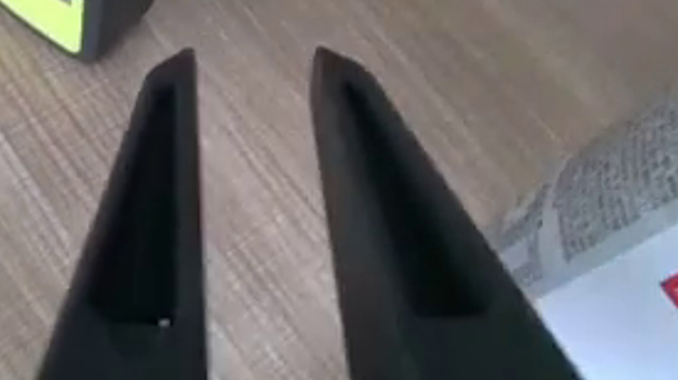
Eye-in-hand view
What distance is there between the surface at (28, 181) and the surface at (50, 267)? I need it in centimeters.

2.9 cm

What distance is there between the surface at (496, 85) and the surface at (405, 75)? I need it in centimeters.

3.6 cm

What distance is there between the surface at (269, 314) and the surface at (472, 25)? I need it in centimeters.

14.4 cm

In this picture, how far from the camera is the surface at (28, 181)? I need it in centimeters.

24.0 cm

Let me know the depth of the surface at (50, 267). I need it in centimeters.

23.3 cm

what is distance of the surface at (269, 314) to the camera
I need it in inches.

9.9 in

